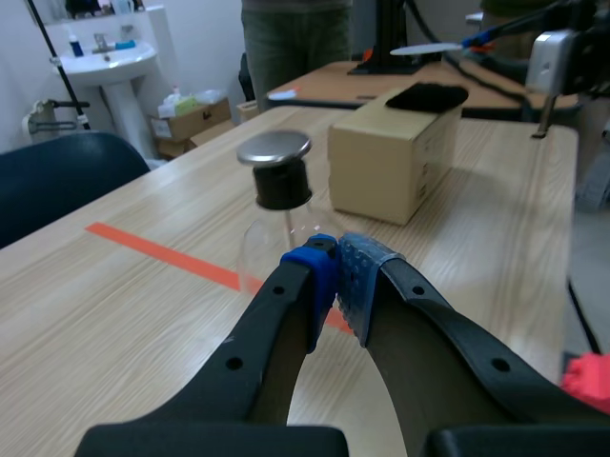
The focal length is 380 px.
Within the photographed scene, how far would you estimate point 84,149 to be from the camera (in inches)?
23.50

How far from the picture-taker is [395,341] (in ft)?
0.272

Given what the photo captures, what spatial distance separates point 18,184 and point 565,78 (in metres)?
0.668

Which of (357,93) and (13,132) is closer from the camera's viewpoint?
(357,93)

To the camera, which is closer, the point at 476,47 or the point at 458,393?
the point at 458,393

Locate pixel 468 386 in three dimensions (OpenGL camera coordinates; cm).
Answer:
(2.5, -2.4, -5.8)

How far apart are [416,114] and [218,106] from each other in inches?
85.17

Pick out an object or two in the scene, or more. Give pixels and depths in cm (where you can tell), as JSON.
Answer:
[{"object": "disc", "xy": [424, 48]}, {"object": "flask", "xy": [271, 244], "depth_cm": 26.4}]

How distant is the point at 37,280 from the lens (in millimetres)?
399

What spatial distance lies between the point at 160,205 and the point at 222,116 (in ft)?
6.696

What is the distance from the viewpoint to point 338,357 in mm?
286

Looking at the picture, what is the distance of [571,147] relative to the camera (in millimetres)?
547

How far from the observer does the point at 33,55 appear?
2.030 m

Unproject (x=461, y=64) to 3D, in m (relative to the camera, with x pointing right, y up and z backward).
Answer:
(0.408, 0.456, -0.985)

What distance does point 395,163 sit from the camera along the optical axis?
15.15 inches

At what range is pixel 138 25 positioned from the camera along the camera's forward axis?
84.62 inches

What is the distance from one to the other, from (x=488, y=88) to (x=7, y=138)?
1.996m

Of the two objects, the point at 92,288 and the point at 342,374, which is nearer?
the point at 342,374
